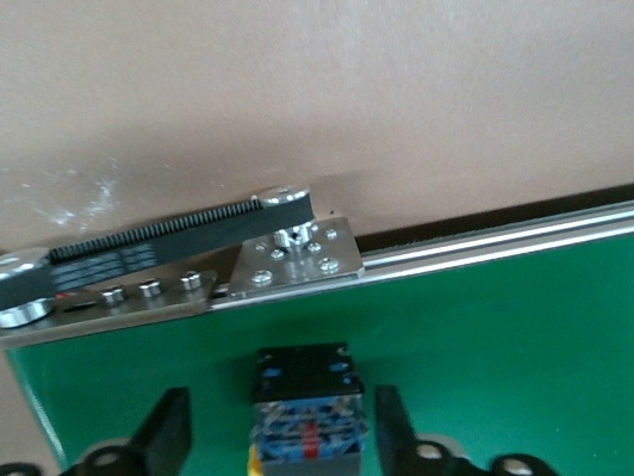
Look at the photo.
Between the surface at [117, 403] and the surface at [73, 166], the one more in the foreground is the surface at [117, 403].
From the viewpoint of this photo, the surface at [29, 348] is 0.163 m away.
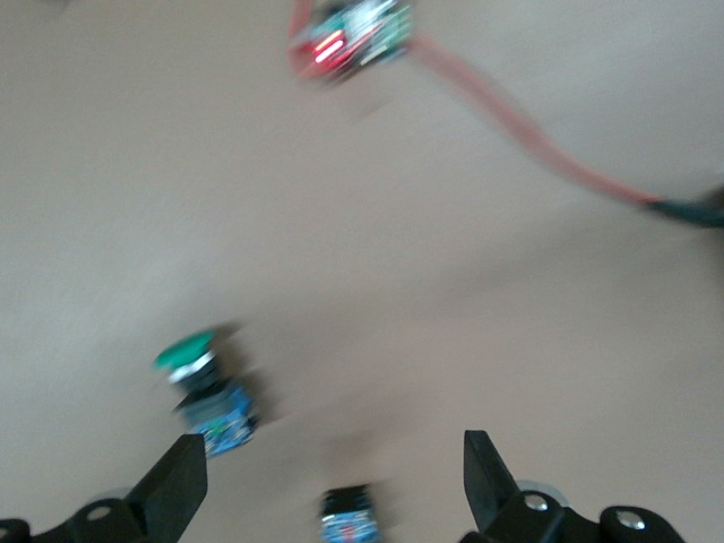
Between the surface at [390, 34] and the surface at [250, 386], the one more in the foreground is the surface at [390, 34].
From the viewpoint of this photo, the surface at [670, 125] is 0.278 m away.
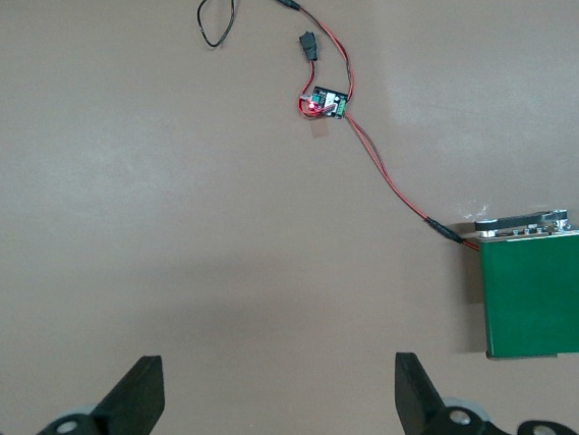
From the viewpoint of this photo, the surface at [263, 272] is 0.596 m away.
